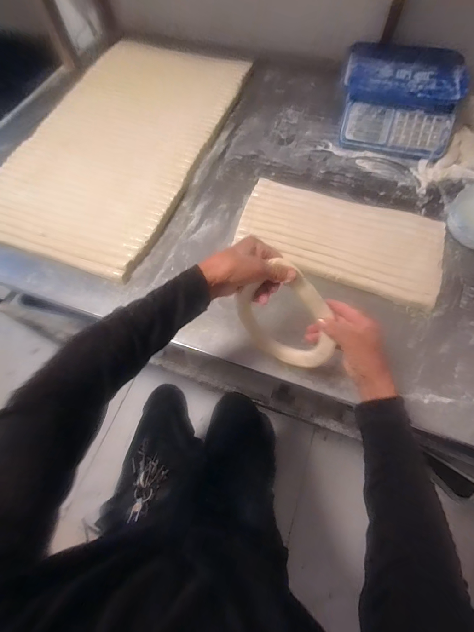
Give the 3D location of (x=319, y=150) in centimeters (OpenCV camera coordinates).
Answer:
(23.1, -46.3, 86.4)

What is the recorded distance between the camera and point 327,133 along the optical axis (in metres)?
0.900

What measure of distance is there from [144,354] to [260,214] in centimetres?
47.8

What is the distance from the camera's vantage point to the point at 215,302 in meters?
0.647

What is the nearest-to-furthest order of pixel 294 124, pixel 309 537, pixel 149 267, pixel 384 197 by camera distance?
pixel 149 267 < pixel 384 197 < pixel 294 124 < pixel 309 537

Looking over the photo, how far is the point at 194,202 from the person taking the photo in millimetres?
788

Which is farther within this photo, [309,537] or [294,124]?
[309,537]

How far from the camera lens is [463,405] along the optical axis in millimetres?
544

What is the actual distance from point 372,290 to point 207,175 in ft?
1.715

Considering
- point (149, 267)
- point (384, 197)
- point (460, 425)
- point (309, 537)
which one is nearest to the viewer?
point (460, 425)

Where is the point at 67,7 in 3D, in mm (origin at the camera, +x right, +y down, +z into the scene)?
(-655, -1194, 1192)

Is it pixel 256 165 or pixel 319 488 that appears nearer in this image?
pixel 256 165

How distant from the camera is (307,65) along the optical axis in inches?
42.71

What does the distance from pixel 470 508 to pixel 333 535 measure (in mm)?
592

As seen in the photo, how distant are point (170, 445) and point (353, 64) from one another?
1132 millimetres

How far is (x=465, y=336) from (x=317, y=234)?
36.3 centimetres

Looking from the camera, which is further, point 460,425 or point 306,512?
point 306,512

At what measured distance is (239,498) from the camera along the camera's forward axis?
24.68 inches

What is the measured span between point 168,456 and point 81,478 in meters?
0.814

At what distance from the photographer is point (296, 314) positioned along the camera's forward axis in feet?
2.100

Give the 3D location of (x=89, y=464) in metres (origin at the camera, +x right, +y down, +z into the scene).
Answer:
(-0.606, 0.611, 1.271)

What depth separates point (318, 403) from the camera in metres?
0.893

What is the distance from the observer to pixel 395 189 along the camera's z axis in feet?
2.598
